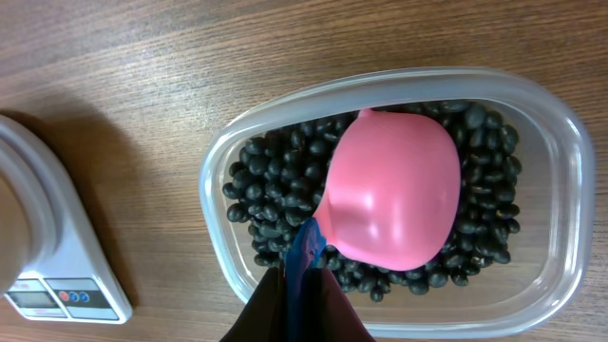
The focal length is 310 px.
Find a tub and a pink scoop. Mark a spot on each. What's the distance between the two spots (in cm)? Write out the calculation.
Tub: at (560, 190), depth: about 11.4 cm
Pink scoop: at (395, 190), depth: about 12.0 cm
Difference across the image: about 6.1 cm
Depth difference = 12.0 - 11.4 = 0.6 cm
Straight-line distance = sqrt(difference across the image^2 + depth difference^2) = sqrt(6.1^2 + 0.6^2) = 6.1 cm
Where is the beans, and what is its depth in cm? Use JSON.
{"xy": [275, 190], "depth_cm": 14.7}
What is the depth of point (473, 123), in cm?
13.5
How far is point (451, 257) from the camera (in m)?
0.146
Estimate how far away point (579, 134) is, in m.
0.106
